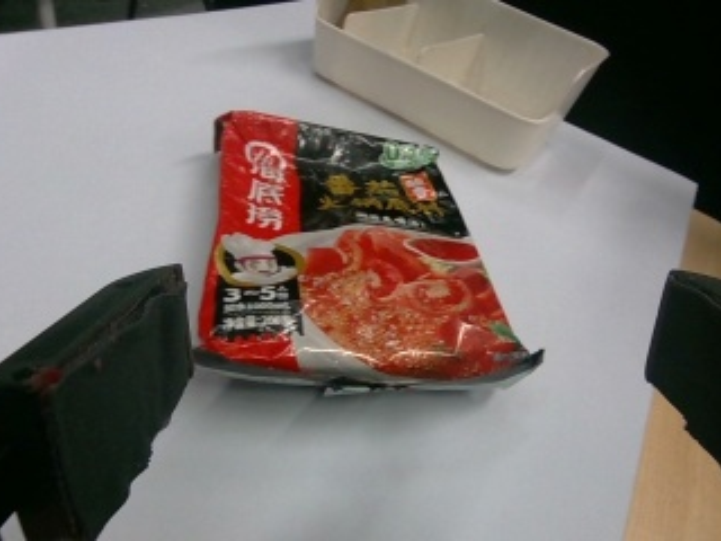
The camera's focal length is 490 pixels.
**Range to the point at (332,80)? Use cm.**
44.0 cm

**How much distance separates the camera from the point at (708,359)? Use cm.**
7.6 cm

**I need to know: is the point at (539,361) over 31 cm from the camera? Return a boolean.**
false

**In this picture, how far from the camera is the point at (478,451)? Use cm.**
20.7 cm

